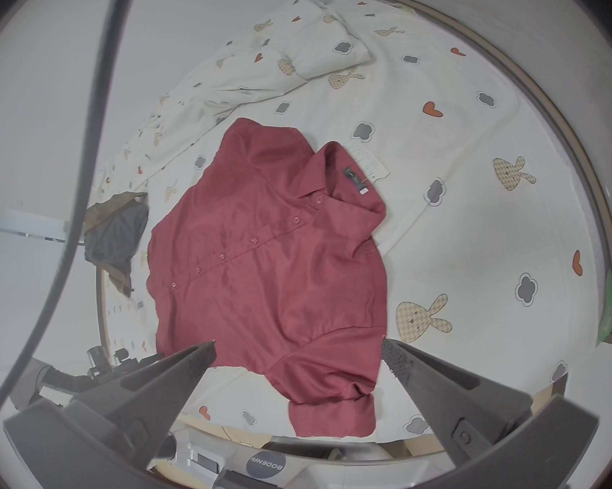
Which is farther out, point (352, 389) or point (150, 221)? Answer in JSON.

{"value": "point (150, 221)"}

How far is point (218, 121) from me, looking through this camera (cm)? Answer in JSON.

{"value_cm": 49.2}

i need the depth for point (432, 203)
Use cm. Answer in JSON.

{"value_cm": 24.9}

